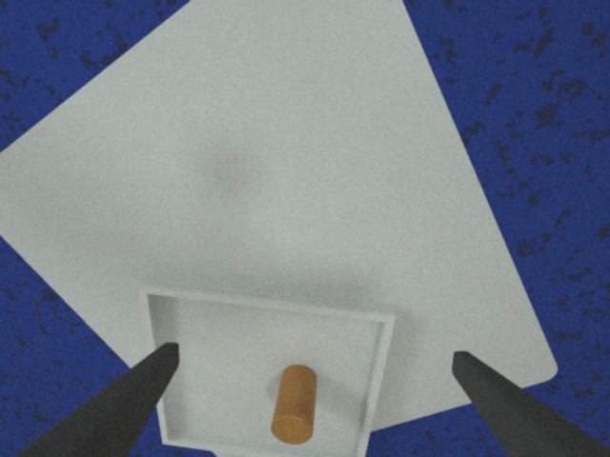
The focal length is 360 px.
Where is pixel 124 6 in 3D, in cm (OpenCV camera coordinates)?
(-10.2, -12.6, 20.5)

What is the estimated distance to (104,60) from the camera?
0.219 metres

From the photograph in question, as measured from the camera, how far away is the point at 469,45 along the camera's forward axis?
0.646 ft

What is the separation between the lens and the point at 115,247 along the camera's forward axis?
0.902 feet

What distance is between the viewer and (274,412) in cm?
26.9

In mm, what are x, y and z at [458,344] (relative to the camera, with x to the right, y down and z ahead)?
(119, 90, 282)

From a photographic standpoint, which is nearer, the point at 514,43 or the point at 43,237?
the point at 514,43

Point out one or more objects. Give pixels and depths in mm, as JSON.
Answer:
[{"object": "tray", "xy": [254, 359], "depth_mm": 305}, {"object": "cylinder", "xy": [295, 405], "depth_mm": 266}]

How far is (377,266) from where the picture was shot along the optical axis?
10.22 inches

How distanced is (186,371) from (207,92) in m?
0.235

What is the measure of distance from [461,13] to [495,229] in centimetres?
13.1

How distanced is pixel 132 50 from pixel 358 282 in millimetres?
208

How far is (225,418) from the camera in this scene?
1.119ft

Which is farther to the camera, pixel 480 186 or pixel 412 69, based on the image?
pixel 480 186

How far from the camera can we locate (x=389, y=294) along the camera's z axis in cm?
26.9

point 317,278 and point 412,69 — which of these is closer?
point 412,69

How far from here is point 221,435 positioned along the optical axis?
1.155 feet

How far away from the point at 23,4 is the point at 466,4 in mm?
248
